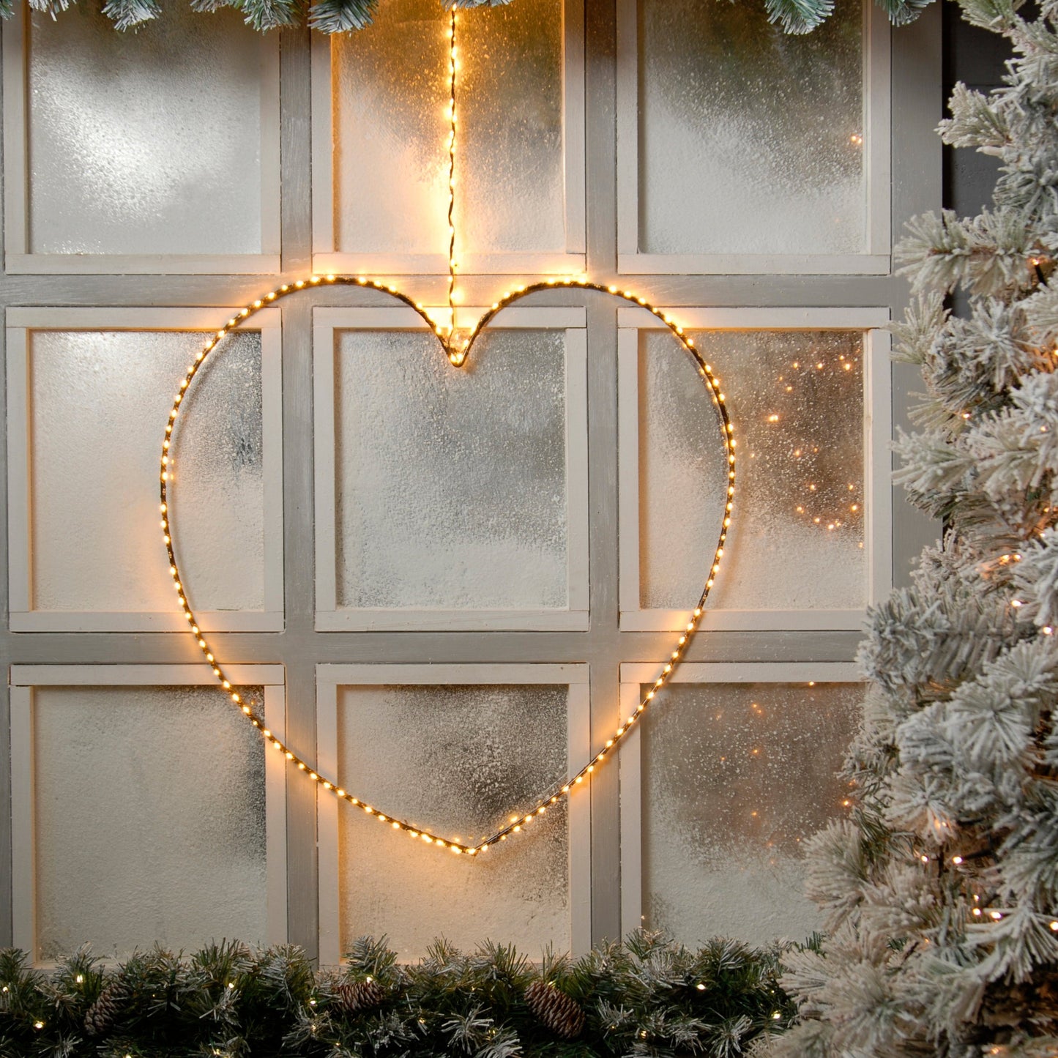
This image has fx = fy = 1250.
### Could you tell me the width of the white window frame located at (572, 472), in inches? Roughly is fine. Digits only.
11

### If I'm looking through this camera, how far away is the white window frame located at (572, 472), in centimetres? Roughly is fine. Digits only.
129

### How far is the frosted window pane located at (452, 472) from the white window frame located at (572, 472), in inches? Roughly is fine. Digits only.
5

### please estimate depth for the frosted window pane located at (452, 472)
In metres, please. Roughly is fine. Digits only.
1.29

